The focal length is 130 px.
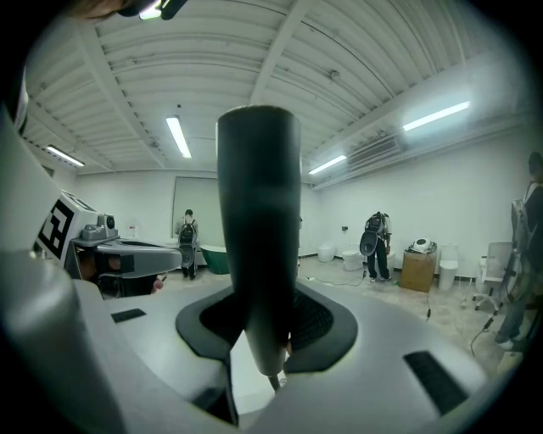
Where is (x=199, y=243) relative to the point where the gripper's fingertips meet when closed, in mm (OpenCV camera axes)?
(-2052, 793, 3196)

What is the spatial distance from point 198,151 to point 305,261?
4.26 m

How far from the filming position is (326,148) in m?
2.42

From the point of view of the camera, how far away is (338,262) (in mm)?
3545

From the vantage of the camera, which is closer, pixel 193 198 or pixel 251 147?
pixel 251 147

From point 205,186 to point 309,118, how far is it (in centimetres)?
317.4

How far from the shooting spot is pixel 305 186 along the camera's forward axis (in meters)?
4.61

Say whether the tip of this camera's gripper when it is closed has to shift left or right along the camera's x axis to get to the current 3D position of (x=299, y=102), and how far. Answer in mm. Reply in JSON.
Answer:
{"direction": "right", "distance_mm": 395}

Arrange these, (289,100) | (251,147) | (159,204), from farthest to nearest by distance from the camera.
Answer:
(159,204) → (289,100) → (251,147)

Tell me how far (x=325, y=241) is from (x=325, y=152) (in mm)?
3180

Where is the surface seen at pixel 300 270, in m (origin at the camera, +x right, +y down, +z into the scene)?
(0.726, 1.458, 3.074)

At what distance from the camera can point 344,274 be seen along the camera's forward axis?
2.65m

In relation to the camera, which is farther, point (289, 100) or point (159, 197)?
point (159, 197)

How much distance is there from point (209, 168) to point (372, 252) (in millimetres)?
4386

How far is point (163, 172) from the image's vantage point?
2.96 m

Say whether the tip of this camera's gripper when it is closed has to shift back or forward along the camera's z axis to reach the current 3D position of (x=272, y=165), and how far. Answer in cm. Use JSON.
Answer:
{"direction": "back", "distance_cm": 4.7}

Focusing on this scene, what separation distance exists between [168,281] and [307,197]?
4763 mm

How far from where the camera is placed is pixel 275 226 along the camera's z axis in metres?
0.06

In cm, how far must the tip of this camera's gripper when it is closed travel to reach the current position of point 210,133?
276.2

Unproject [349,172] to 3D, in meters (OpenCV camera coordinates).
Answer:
(2.088, -1.118, 3.051)

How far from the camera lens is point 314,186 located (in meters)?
4.46

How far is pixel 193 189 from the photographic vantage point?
3.35 meters

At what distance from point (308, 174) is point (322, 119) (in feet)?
7.62

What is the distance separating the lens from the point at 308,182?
14.561 ft

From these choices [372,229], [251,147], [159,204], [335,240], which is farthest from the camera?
[335,240]

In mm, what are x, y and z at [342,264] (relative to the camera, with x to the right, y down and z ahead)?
(2014, 1470, 3276)

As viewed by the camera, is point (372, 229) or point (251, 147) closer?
point (251, 147)
